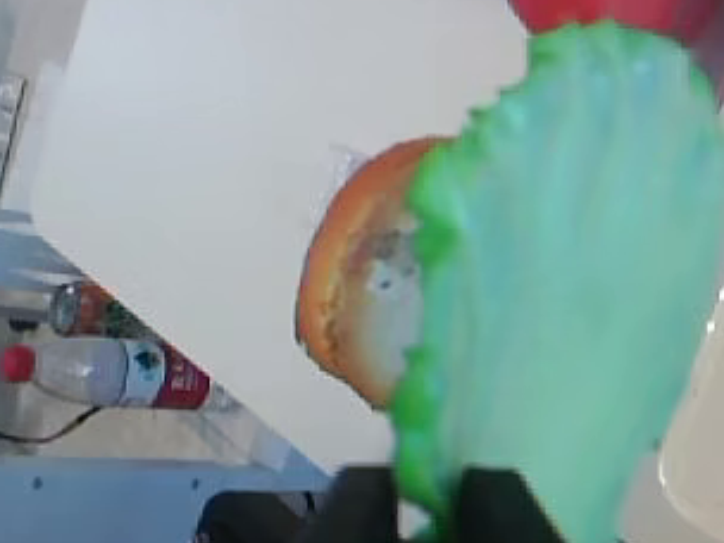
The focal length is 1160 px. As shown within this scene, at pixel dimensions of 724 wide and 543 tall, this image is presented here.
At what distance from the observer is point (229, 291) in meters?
0.563

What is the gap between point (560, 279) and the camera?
14.1 centimetres

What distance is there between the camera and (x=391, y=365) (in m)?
0.369

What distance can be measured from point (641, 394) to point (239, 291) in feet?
1.347

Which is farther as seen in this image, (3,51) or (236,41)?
(3,51)

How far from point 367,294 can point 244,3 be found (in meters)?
0.278

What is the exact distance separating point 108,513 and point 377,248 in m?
0.723

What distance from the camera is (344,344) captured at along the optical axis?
356 millimetres

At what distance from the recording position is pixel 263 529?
505mm

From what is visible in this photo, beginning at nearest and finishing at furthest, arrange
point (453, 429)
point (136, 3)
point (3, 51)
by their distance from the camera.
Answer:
point (453, 429), point (136, 3), point (3, 51)

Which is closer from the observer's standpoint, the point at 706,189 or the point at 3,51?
the point at 706,189

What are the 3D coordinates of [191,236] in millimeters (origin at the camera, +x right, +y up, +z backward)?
(-86, 17, -594)

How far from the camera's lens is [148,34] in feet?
2.143

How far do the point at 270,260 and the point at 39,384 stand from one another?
58.4cm

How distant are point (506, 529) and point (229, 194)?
1.586 feet

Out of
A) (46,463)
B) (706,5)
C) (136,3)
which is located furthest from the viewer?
(46,463)

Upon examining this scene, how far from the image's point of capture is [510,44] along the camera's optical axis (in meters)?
0.448

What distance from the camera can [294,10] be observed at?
0.556m

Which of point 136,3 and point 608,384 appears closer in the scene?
point 608,384

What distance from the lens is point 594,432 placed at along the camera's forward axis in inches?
6.03

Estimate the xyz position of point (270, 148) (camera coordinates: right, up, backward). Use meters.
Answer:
(-0.043, 0.058, -0.554)

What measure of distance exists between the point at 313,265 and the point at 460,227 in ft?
0.751

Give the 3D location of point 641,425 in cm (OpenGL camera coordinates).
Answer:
(3.9, -2.2, -16.1)
